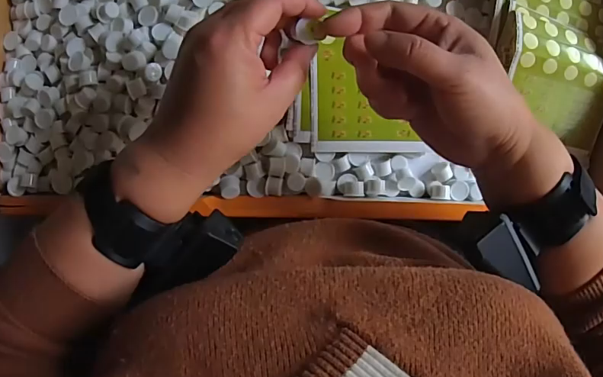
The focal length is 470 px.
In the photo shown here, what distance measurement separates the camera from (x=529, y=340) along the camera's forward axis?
8.25 inches

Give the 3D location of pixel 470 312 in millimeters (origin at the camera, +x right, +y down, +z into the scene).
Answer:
(87, 62, 223)

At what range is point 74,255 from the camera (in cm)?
24.7

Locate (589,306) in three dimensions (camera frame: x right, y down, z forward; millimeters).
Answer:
(196, 76, 266)

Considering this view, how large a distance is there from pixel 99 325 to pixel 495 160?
0.260m

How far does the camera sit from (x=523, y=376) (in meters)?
0.192

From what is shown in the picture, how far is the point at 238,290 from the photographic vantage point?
0.788 feet

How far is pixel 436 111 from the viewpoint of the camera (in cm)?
25.9

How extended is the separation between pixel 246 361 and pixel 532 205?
193 millimetres

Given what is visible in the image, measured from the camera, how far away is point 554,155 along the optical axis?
0.256m

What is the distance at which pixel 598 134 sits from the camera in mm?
379

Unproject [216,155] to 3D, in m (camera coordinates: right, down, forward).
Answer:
(-0.046, -0.018, 0.249)

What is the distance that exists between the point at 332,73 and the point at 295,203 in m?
0.108

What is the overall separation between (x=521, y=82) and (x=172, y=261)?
0.304m

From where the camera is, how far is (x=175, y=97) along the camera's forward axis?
244mm

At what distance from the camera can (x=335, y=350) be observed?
0.665 ft
